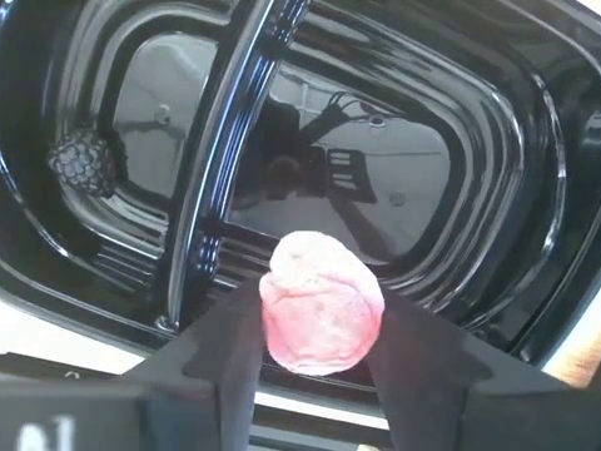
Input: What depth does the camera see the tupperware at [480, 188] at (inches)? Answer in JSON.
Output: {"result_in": 7}
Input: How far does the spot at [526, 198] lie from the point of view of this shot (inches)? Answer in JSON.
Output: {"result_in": 7}
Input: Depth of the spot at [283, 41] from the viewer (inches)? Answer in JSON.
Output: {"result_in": 6}
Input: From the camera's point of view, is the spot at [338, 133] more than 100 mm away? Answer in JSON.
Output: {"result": true}
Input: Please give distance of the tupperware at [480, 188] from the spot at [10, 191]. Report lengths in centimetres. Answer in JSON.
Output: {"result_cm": 18}
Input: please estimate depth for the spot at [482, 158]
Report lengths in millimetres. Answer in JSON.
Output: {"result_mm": 172}
